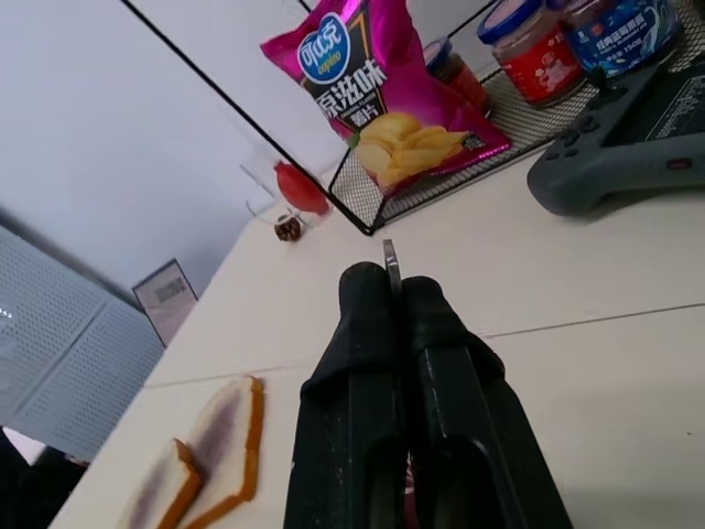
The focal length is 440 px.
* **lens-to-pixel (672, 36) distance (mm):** 275
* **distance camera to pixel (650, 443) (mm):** 162
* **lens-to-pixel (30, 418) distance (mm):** 1269
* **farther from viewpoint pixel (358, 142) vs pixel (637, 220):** pixel (358, 142)
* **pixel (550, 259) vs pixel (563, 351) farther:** pixel (550, 259)
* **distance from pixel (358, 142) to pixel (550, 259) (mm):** 201
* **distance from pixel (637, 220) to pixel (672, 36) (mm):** 141
